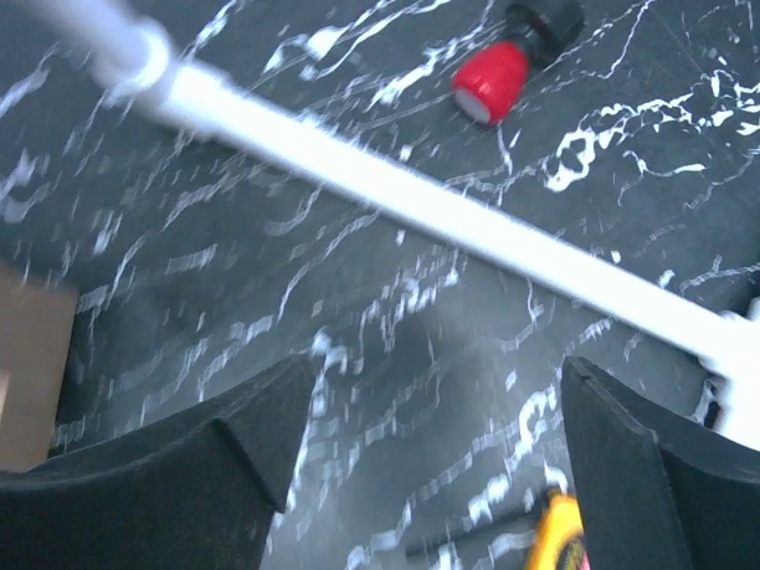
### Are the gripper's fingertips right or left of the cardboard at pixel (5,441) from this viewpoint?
Right

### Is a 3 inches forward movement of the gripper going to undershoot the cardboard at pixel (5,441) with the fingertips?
Nope

